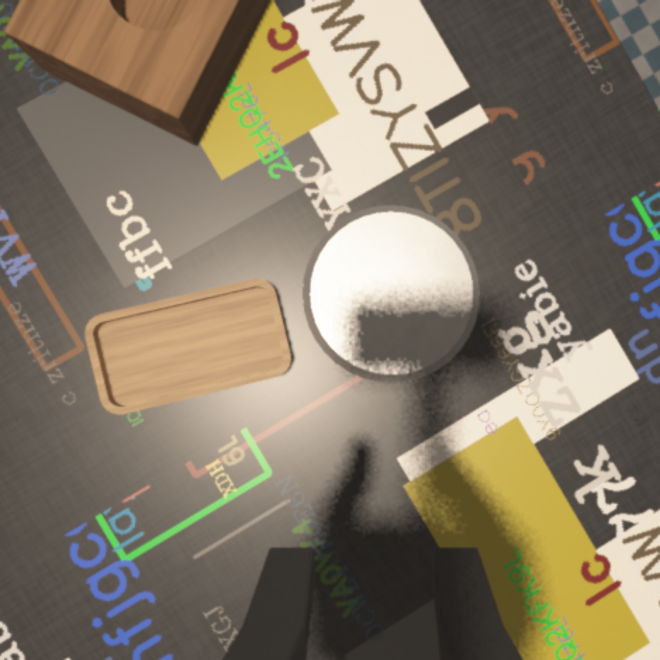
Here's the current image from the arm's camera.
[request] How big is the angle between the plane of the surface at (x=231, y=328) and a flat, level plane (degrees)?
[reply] 0
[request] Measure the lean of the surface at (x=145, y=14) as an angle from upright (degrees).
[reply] 90
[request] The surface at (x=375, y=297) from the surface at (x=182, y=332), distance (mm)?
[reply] 102
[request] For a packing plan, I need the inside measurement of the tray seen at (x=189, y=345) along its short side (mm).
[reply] 43
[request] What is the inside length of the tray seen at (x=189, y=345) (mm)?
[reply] 87
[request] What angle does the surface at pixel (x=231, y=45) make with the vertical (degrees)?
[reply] 0
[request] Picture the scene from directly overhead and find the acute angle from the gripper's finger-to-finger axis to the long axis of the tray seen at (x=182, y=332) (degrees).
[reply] 14
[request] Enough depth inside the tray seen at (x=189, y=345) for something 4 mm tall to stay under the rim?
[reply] Yes.
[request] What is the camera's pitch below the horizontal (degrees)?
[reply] 88
